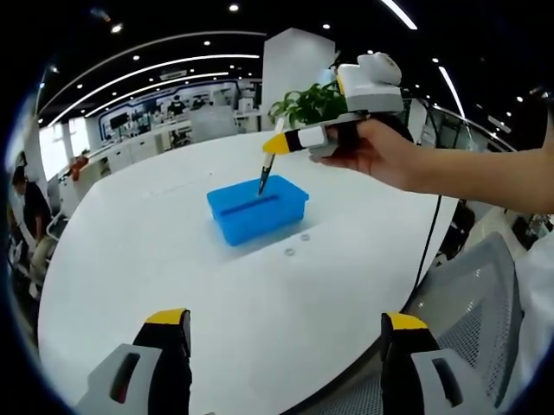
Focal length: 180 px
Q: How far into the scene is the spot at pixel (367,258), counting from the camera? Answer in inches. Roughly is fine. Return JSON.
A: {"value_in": 11}
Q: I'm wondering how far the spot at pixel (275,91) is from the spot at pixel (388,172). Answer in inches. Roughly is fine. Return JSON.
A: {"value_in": 130}
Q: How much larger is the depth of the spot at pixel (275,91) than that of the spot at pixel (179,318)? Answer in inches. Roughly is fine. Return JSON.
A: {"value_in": 98}
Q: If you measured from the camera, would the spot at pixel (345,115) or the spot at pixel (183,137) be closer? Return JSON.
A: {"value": "spot at pixel (345,115)"}
